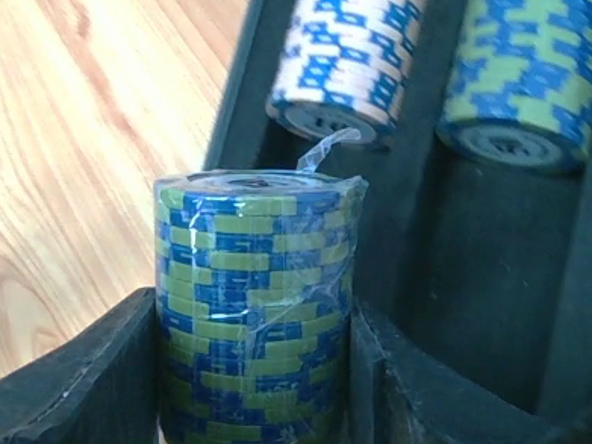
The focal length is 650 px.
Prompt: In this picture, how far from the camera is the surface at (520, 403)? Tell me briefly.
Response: Looks like 0.172 m.

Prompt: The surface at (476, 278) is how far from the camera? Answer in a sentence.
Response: The camera is 0.187 m from the surface at (476, 278).

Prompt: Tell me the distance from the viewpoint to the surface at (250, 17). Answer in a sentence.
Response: I'd estimate 0.210 m.

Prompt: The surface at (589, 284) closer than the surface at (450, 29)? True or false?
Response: true

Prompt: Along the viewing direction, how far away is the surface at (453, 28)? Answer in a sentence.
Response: It's roughly 0.187 m from the lens.

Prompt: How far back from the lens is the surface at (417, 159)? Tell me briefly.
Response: Looks like 0.182 m.

